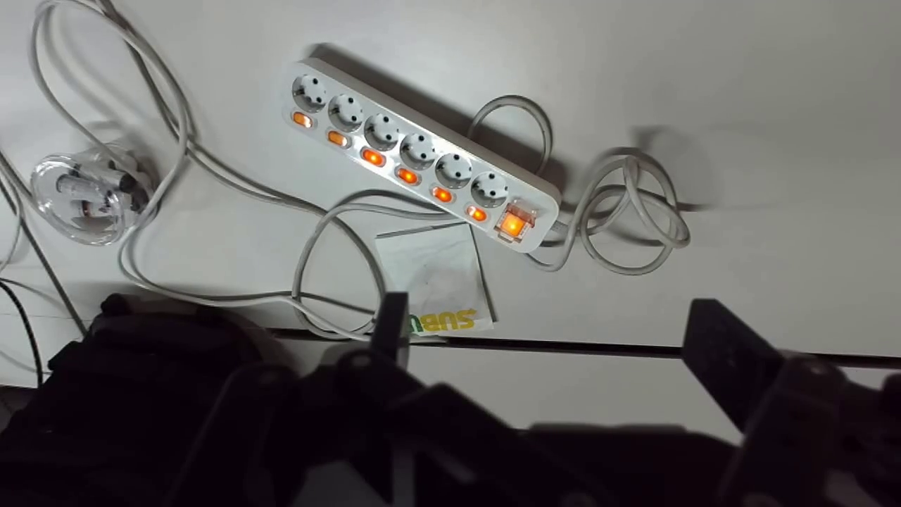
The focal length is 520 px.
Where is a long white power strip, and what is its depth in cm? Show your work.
Pixel: (352, 118)
Edge pixels: (284, 81), (551, 226)
Apparent size = sqrt((551 - 284)^2 + (226 - 81)^2) = 304 px
True size ≈ 31.4 cm
Distance from the camera = focal length * true size / apparent size = 520 * 31.4 / 304 = 53.7 cm
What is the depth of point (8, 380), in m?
0.951
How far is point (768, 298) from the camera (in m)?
0.600
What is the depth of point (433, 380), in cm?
76.4
